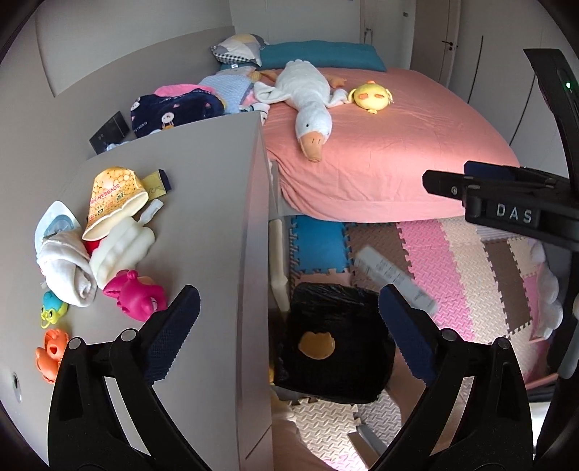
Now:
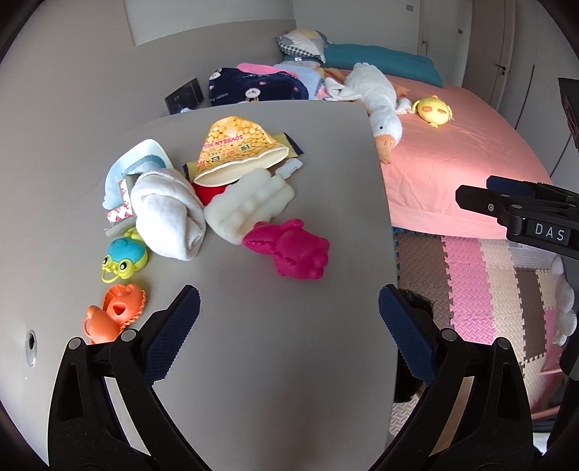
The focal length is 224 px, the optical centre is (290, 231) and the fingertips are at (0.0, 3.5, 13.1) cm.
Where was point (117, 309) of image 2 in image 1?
[53, 349]
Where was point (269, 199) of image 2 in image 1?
[126, 249]
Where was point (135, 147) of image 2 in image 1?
[48, 209]
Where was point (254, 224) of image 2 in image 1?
[115, 274]
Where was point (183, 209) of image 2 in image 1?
[71, 267]
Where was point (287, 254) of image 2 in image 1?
[123, 303]
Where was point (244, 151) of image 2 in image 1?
[118, 200]
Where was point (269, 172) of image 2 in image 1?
[133, 220]
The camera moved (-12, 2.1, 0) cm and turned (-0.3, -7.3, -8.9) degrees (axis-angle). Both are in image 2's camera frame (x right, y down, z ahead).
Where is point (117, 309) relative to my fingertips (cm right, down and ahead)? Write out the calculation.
Match in image 1: (53, 349)
Lens distortion: too large to triangulate
Estimated depth ~ 14.4 cm
Right of the camera ~ -15.2 cm
Down from the camera ~ 6.9 cm
From the fingertips = (right, down, depth) - fingertips = (-15.2, 6.9, 14.4) - (0.0, 3.5, 13.1) = (-15.2, 3.4, 1.3) cm
Would closing now pinch that exact spot? no
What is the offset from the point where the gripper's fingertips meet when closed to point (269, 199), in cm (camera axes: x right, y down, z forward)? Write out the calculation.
Match in image 1: (126, 249)
Lens distortion: too large to triangulate
Estimated depth ~ 19.9 cm
Right of the camera = (x - centre x) * depth / focal length = (269 - 290) * 19.9 / 224 = -1.9 cm
Down from the camera = (y - centre y) * depth / focal length = (199 - 231) * 19.9 / 224 = -2.8 cm
From the fingertips = (right, down, depth) - fingertips = (-1.9, -2.8, 19.9) - (0.0, 3.5, 13.1) = (-1.9, -6.3, 6.8) cm
Would closing now pinch that exact spot? no
